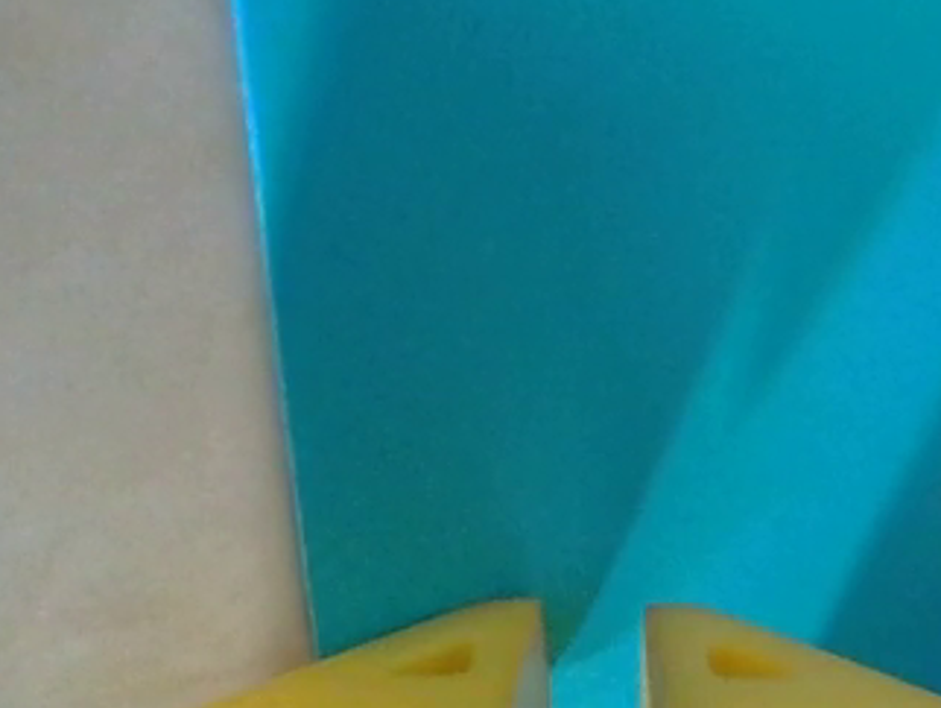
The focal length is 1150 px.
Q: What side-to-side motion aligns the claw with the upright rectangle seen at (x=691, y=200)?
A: right: 0.8 cm
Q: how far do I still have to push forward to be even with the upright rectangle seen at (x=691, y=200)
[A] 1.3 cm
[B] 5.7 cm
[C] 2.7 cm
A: [A]
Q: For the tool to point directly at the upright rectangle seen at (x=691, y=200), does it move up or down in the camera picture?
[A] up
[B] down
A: [A]
